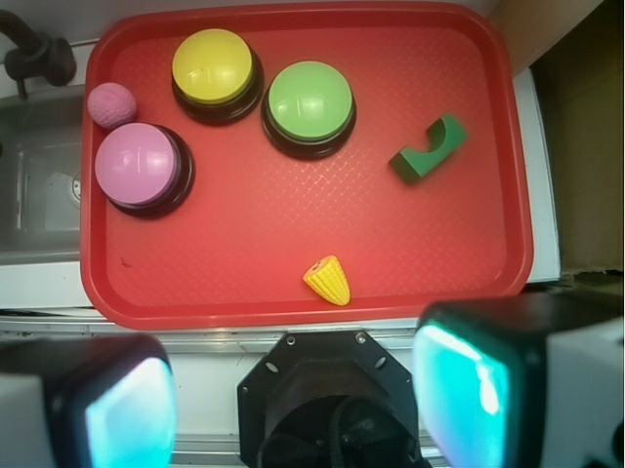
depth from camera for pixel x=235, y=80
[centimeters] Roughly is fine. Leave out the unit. 28
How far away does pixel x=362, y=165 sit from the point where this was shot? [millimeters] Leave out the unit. 311
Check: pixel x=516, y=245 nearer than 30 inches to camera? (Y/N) Y
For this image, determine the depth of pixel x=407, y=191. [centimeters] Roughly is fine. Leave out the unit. 31
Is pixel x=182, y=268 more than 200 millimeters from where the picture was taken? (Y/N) Y
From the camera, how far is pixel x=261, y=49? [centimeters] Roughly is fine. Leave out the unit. 32
